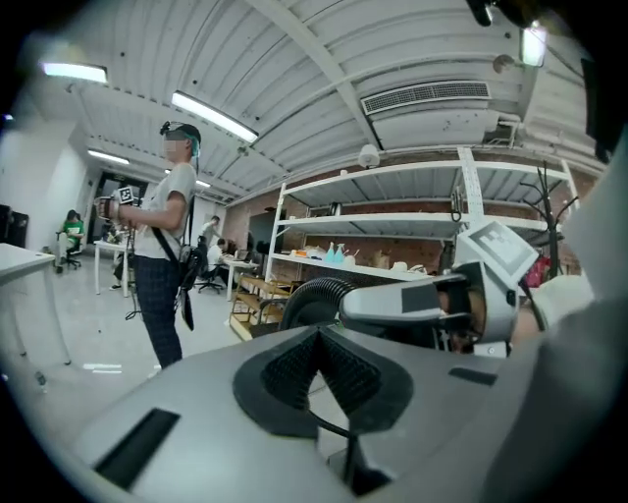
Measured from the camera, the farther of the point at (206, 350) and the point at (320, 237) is the point at (320, 237).
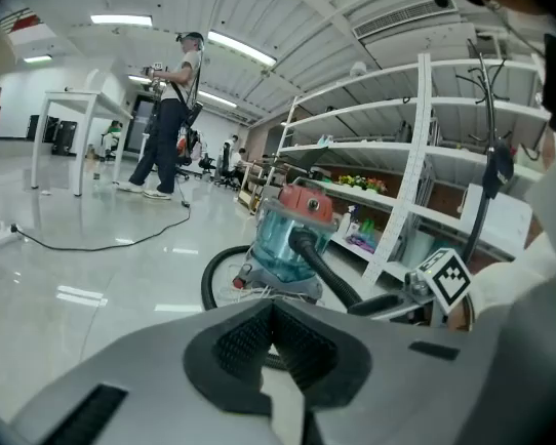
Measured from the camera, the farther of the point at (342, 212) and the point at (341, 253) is the point at (342, 212).
